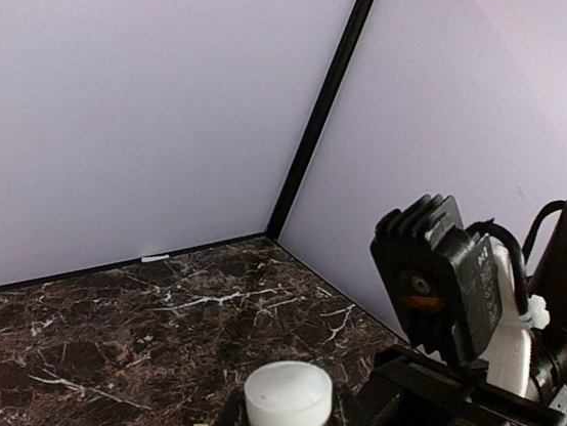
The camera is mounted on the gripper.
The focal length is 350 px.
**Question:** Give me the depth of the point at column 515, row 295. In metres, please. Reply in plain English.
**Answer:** From the lens, the point at column 515, row 295 is about 0.097 metres away.

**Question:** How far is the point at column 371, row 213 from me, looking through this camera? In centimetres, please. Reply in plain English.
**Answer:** The point at column 371, row 213 sits 81.7 centimetres from the camera.

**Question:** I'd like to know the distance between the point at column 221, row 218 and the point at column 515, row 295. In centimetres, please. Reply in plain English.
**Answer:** In the real scene, the point at column 221, row 218 and the point at column 515, row 295 are separated by 75.0 centimetres, point to point.

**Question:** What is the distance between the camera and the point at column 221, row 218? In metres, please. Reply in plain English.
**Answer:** Relative to the camera, the point at column 221, row 218 sits at a depth of 0.813 metres.

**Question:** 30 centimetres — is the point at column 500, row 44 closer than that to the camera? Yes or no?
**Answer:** No

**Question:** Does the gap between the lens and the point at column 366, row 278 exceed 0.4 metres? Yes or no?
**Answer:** Yes

